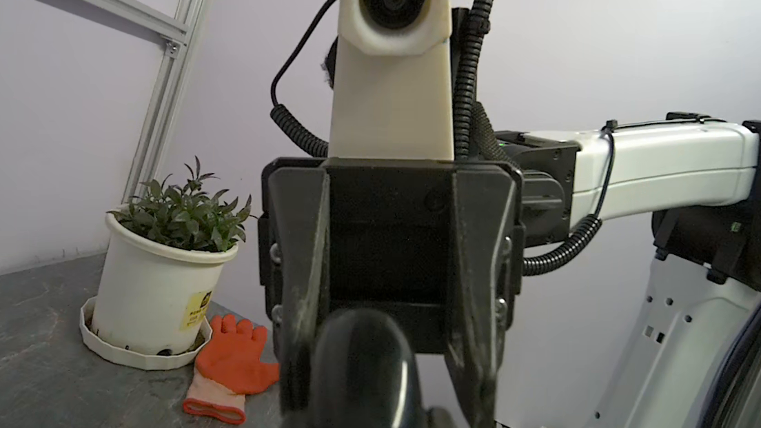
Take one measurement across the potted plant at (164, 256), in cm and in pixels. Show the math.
Real size ≈ 13.9 cm
Edges: (109, 230), (217, 282)
Size in the image = √((217 − 109)² + (282 − 230)²) = 120 px
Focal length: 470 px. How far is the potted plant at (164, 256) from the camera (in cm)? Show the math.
Depth = focal length × real size ÷ size in the image = 470 × 13.9 ÷ 120 = 54.4 cm
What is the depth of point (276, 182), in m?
0.16
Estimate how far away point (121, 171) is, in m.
0.84
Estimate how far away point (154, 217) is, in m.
0.56
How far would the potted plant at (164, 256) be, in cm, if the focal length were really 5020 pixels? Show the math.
Depth = focal length × real size ÷ size in the image = 5020 × 13.9 ÷ 120 = 581.5 cm
